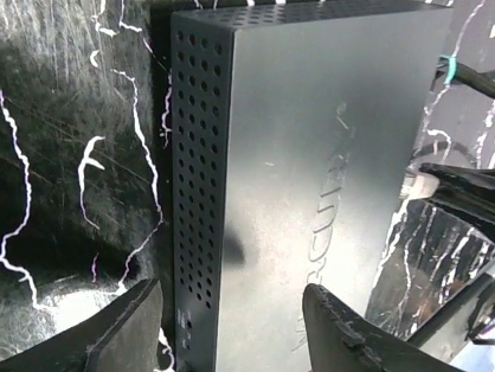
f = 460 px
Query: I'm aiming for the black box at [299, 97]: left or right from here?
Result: Right.
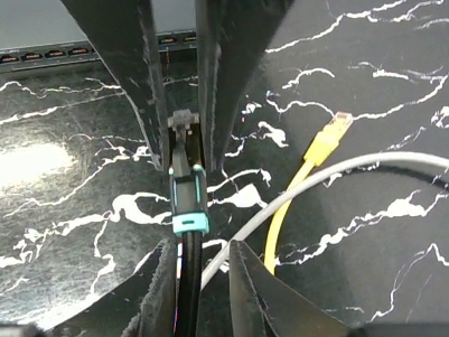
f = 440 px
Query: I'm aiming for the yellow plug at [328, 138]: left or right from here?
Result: Right.
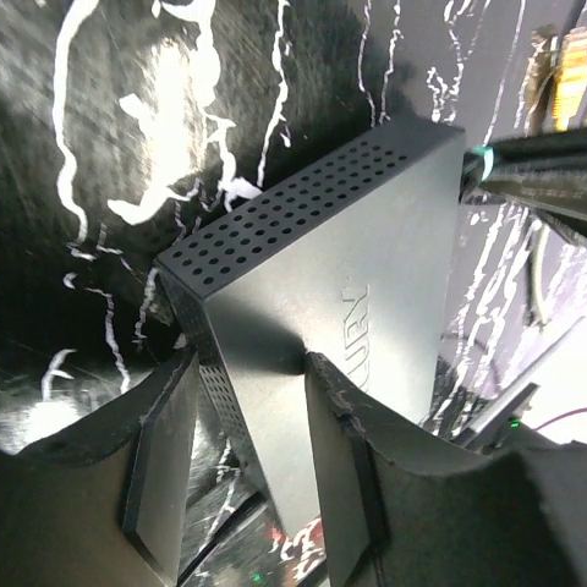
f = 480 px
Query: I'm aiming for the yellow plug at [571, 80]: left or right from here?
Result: Right.
